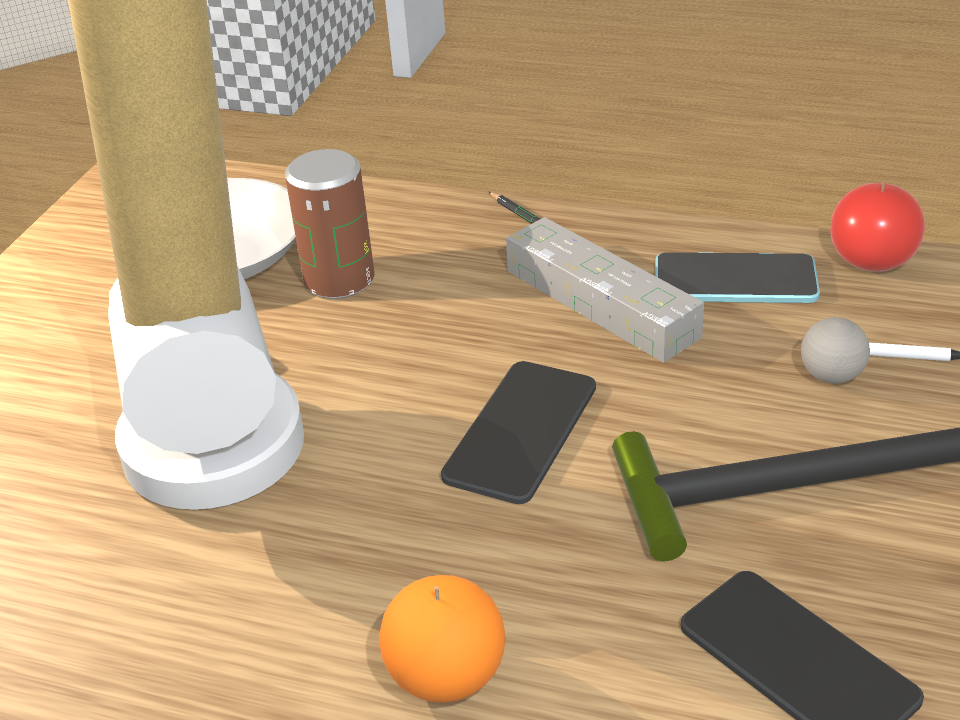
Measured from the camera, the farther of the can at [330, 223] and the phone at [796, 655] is the can.
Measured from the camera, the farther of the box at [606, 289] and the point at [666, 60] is the point at [666, 60].
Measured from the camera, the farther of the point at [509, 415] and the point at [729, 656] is the point at [509, 415].
